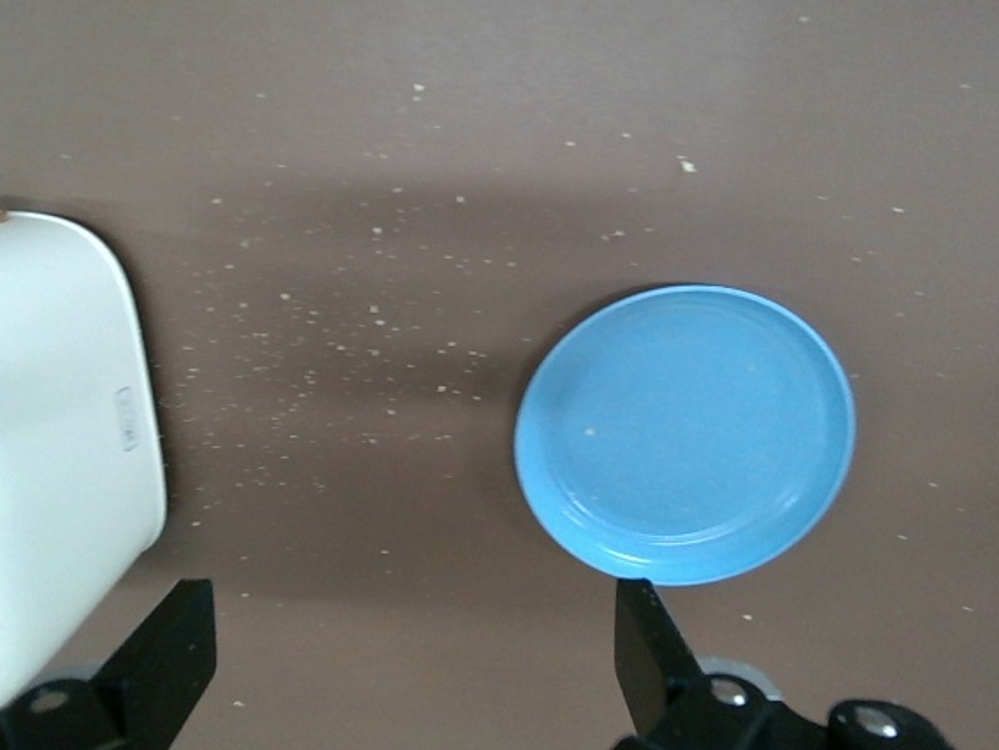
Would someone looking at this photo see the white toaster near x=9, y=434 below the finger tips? no
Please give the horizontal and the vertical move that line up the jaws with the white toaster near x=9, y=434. left by 190 mm; up by 7 mm
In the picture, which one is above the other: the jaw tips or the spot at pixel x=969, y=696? the jaw tips
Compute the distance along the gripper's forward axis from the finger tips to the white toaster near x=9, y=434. 135 mm
